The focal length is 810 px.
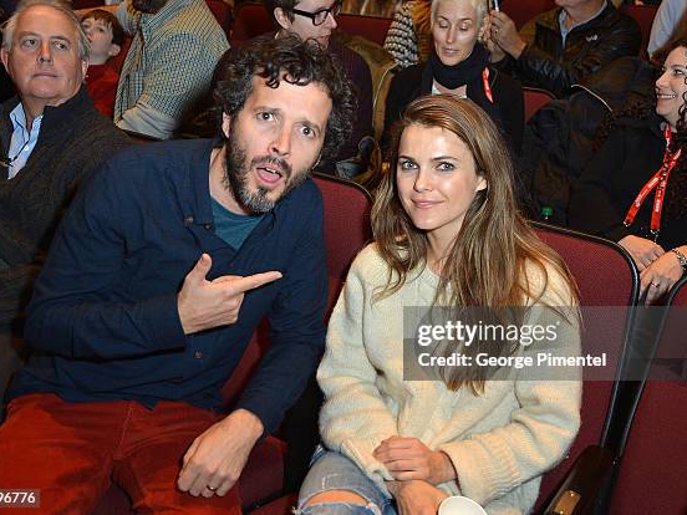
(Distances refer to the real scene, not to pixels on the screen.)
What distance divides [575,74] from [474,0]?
0.74 metres

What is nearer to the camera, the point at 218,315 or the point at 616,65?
the point at 218,315

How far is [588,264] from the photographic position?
5.53 feet

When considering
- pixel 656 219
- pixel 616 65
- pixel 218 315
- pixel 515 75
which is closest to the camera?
pixel 218 315

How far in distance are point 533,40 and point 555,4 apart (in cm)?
30

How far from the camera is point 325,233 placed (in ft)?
6.52

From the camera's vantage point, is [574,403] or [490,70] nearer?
[574,403]

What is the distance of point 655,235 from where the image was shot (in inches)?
89.7

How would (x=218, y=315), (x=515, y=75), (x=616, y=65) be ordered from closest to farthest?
1. (x=218, y=315)
2. (x=616, y=65)
3. (x=515, y=75)

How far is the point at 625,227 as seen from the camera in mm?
2331

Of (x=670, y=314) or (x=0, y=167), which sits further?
(x=0, y=167)

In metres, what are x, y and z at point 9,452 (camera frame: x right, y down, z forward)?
(-0.67, 0.39, 1.61)

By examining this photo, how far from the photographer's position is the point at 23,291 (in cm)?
199

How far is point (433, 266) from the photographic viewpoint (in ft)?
5.72

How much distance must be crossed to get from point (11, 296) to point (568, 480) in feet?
4.45

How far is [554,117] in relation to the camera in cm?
280

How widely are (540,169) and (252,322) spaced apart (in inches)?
55.2

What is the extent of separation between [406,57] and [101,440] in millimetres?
2562

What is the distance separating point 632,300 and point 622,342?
3.8 inches

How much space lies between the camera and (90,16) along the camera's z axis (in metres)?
3.63

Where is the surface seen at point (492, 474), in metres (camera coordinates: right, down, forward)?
(0.29, 0.42, 1.56)

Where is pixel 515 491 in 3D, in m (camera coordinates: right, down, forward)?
(0.35, 0.48, 1.66)

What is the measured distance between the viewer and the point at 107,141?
2.17 metres
